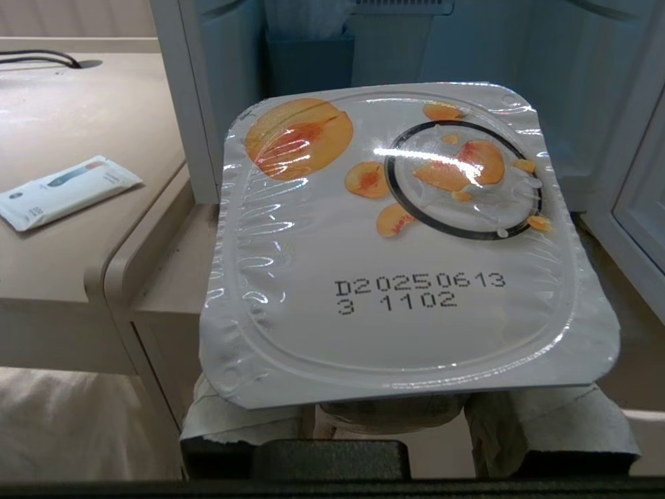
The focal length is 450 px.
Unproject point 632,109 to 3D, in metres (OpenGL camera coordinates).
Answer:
(0.210, 0.098, -0.309)

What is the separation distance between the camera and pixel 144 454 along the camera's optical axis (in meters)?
0.633

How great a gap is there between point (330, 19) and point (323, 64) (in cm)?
3.8

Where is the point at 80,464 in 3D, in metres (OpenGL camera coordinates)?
(-0.364, -0.310, -0.653)

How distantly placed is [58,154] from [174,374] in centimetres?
31.3

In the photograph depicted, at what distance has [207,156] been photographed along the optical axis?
0.378 metres

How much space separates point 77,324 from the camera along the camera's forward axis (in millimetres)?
353

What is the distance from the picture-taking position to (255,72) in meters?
0.434

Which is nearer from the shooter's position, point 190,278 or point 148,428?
point 190,278

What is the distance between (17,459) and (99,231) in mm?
497

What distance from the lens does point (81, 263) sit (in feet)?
1.208

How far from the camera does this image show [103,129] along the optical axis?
587 millimetres

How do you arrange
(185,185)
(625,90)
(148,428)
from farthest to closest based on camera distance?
(148,428) → (185,185) → (625,90)

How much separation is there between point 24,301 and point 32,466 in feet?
1.572

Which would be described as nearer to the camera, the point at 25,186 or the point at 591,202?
the point at 591,202

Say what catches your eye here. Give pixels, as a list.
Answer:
- cup (396, 235)

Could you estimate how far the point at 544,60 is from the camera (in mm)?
442

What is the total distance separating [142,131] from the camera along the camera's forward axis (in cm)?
57.6
